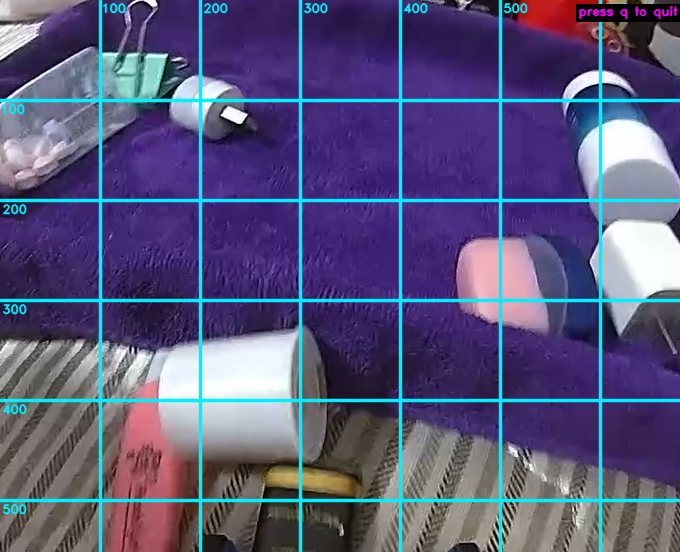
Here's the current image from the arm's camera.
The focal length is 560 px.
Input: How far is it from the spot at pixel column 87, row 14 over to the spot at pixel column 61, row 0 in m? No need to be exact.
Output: 0.13
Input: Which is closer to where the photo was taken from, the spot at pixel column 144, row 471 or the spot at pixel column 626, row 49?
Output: spot at pixel column 144, row 471
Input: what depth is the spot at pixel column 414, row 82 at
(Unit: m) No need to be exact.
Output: 0.26
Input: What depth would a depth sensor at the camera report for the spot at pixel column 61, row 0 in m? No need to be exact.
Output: 0.36
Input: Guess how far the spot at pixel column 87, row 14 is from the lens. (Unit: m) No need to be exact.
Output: 0.27
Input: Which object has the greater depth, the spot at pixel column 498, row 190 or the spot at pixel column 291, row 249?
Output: spot at pixel column 498, row 190
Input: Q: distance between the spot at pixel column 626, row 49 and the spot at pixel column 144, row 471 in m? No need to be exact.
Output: 0.32
